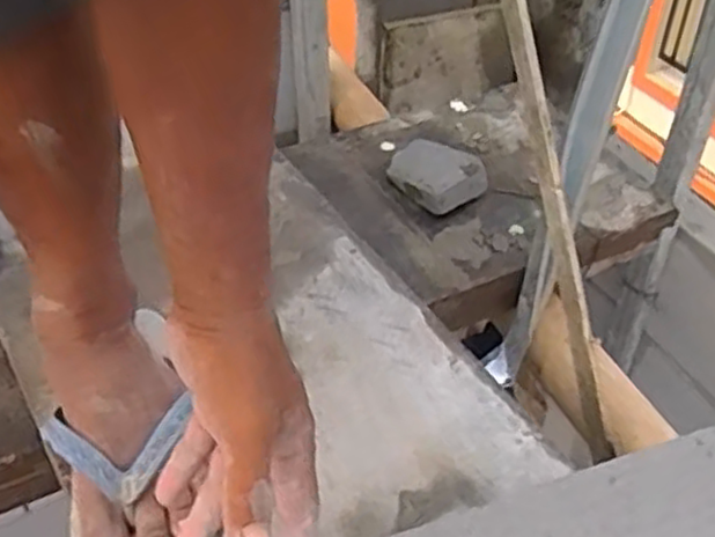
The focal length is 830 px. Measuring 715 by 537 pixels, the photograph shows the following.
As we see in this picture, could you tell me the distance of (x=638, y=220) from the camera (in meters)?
0.894

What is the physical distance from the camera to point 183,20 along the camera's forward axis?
351 millimetres

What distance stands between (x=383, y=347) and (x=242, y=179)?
12.66 inches

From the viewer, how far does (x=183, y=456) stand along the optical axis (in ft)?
1.531

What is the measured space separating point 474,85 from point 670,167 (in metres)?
0.386

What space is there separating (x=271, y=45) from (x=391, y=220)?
0.537 m

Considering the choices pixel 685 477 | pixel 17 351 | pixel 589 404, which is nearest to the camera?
pixel 685 477

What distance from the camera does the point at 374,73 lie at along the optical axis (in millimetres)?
1251

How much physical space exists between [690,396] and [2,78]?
3.324 ft

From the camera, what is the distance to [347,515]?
21.93 inches

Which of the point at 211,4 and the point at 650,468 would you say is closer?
the point at 211,4

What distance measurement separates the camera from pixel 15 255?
2.479 ft

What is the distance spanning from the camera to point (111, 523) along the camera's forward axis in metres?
0.527

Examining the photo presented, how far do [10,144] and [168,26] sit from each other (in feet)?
0.516

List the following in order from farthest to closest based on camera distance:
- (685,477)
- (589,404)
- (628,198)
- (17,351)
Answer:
(628,198) > (589,404) > (17,351) > (685,477)

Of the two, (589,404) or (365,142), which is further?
(365,142)

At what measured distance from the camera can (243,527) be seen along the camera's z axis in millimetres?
384

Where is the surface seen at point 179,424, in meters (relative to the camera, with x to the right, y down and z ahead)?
(-0.116, 0.102, 0.558)

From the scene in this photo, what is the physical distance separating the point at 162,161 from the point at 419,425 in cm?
31.5

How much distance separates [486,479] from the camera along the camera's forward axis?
0.579 metres

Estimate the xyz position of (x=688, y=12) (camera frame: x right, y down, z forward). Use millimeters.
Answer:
(457, -353, 1112)

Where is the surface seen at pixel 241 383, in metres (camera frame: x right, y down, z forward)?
(-0.053, 0.053, 0.390)
